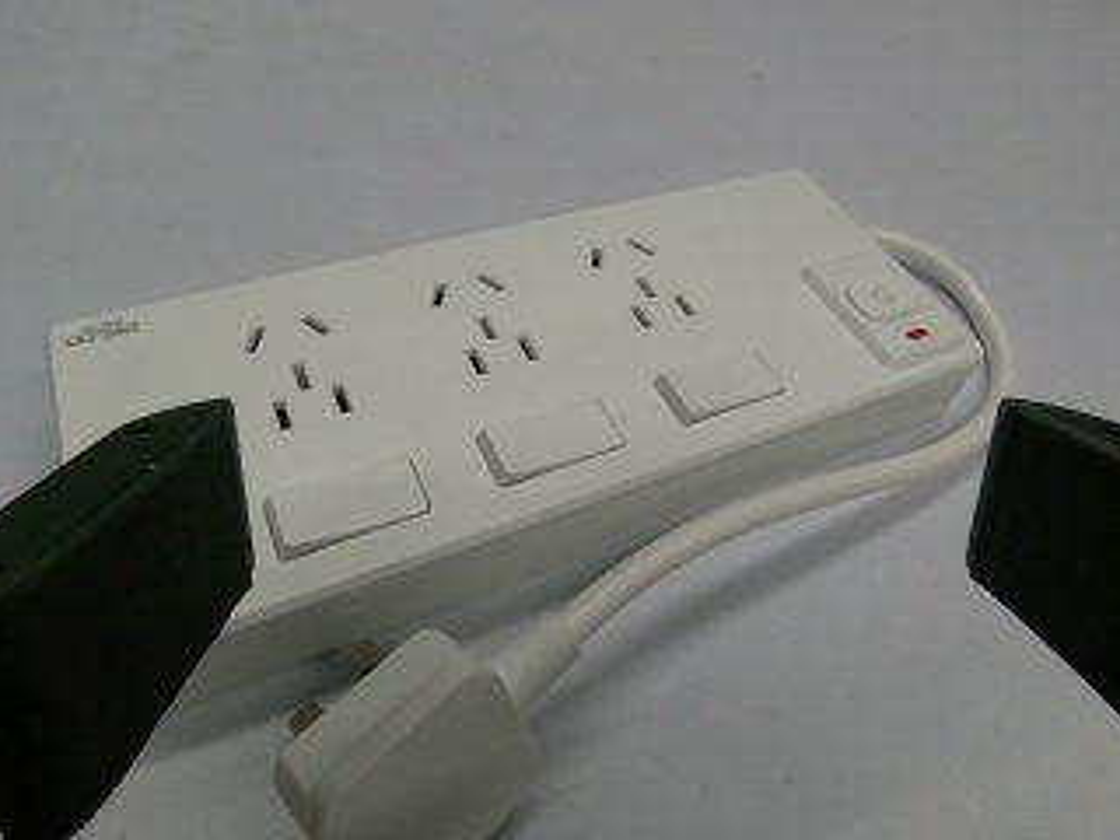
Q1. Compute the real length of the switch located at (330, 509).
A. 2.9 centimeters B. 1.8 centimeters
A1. A. 2.9 centimeters

